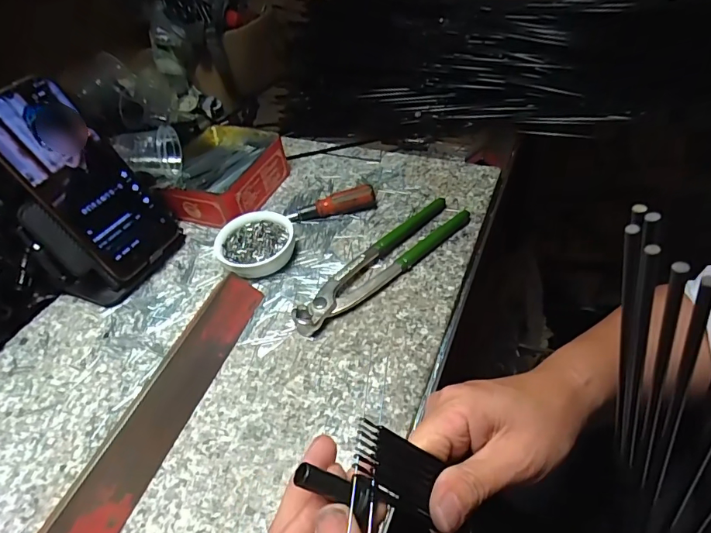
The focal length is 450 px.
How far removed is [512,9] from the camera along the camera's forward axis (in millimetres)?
580

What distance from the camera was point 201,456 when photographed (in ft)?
1.012

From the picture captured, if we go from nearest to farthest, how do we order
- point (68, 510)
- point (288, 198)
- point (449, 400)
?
1. point (449, 400)
2. point (68, 510)
3. point (288, 198)

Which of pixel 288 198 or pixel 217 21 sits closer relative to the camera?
pixel 288 198

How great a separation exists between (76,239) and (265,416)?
0.223m

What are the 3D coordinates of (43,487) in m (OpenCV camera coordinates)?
(-0.207, 0.147, 0.309)

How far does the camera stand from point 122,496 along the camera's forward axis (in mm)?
290

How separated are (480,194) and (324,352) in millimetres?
243

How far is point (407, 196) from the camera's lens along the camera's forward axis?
1.582 feet

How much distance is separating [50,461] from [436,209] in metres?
0.374

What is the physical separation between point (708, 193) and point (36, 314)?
4.869 ft

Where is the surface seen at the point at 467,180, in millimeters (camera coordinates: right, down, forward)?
(125, -96, 490)

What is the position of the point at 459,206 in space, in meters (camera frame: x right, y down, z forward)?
(0.109, -0.063, 0.460)

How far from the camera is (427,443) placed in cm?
22.9

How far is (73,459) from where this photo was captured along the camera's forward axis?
0.321 meters

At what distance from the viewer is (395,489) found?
20.7cm

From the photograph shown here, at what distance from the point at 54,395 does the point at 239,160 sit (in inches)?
11.78

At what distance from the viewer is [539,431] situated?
0.751 ft

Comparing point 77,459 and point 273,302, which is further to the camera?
point 273,302

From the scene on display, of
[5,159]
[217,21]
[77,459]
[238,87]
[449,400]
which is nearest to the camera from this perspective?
[449,400]

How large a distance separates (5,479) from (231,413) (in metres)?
0.153

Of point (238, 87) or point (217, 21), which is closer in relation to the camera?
point (217, 21)

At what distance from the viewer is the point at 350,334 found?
364 mm
